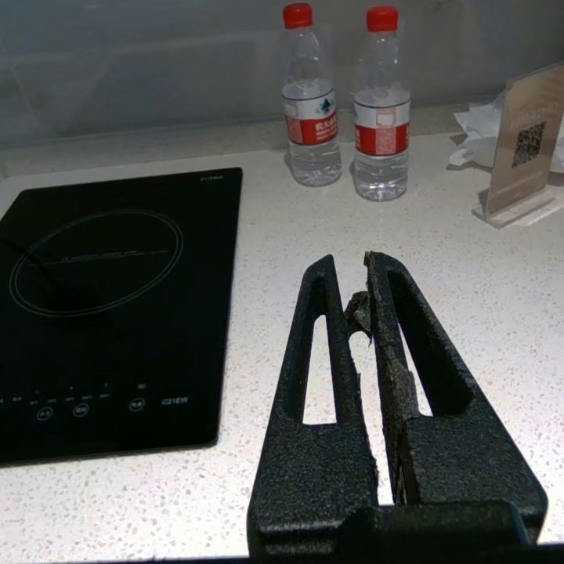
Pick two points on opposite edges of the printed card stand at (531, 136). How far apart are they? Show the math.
Real span ≈ 16.8 cm
Edges: (508, 224), (551, 65)
Span in pixels = √((551 - 508)² + (224 - 65)²) = 165 px
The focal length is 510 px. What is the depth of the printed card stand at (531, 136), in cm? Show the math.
Distance from the camera = focal length · real span / span in pixels = 510 · 16.8 / 165 = 51.9 cm
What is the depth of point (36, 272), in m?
0.559
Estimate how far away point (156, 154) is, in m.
0.740
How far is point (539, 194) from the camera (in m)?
0.606
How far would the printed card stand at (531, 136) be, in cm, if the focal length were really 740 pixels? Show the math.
Distance from the camera = focal length · real span / span in pixels = 740 · 16.8 / 165 = 75.3 cm
